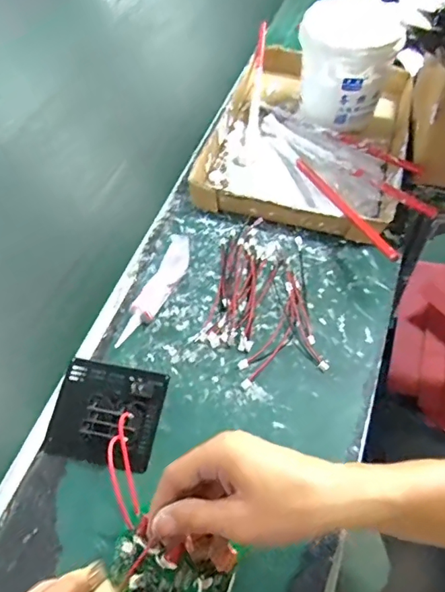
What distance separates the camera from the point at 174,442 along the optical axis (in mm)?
421

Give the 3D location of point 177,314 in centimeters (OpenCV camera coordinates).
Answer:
(-4.7, 2.0, 49.1)

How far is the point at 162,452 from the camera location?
418mm

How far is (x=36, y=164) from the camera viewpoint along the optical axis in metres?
1.673

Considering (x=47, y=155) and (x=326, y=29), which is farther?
(x=47, y=155)

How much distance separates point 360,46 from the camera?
1.883 feet

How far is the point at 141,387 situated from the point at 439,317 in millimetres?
780

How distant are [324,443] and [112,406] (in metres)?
0.192

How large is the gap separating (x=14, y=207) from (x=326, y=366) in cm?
151.2

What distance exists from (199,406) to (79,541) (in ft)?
0.481

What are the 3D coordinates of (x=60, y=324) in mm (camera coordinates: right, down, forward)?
(-566, 101, 1650)

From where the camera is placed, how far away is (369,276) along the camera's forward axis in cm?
51.3

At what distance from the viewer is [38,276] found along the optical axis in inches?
66.07

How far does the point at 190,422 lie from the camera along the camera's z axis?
16.92 inches

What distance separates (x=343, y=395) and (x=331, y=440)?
4.5cm

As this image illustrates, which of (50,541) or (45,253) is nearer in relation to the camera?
(50,541)

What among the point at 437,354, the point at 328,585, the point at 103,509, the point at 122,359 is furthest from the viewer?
the point at 437,354

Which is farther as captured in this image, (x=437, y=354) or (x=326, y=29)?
(x=437, y=354)

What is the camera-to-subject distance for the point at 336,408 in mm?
433

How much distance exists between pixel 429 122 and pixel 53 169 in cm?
146.7

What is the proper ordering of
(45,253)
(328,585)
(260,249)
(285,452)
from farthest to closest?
(45,253), (260,249), (328,585), (285,452)

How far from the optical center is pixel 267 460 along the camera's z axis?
29.5cm

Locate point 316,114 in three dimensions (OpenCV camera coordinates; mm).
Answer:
(127, -245, 641)
